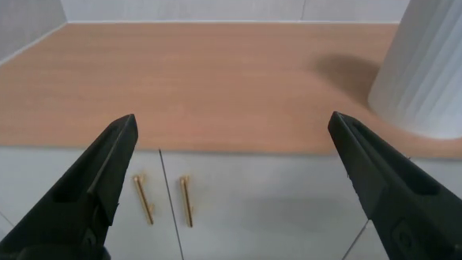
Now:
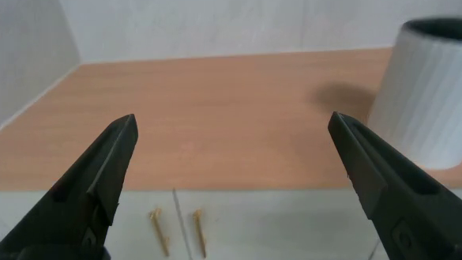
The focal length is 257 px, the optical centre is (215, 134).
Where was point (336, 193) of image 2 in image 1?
[333, 161]
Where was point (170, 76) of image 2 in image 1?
[163, 39]
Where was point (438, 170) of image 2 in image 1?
[444, 140]
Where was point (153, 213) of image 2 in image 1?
[137, 176]
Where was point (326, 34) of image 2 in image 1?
[330, 5]
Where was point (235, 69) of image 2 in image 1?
[233, 35]
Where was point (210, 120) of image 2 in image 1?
[203, 83]
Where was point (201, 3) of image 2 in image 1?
out of view
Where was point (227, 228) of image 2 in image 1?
[215, 197]
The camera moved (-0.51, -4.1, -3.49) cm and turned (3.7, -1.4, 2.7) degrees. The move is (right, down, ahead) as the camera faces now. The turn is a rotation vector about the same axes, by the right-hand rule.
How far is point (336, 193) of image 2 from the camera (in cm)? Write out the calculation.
In image 1: (333, 161)
Lens distortion: small
With the camera's turn undone = (333, 161) rotated by (-3.7, 1.4, -2.7) degrees = (343, 172)
Parallax in y = 172 - 193 = -21 px
Pixels from centre = 172 - 134 = 38 px
Depth = (focal length × move down - pixels from centre × move ahead) / parallax = (257 × (-4.1) - 38 × (-3.49)) / (-21) = (-1053.7 - (-132.62)) / (-21) = -921.08 / (-21) = 43.9 cm
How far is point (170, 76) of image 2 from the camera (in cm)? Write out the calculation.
In image 1: (163, 39)
Lens distortion: small
With the camera's turn undone = (163, 39) rotated by (-3.7, 1.4, -2.7) degrees = (167, 60)
Parallax in y = 60 - 76 = -16 px
Pixels from centre = 60 - 134 = -74 px
Depth = (focal length × move down - pixels from centre × move ahead) / parallax = (257 × (-4.1) - (-74) × (-3.49)) / (-16) = (-1053.7 - 258.26) / (-16) = -1311.96 / (-16) = 82.0 cm
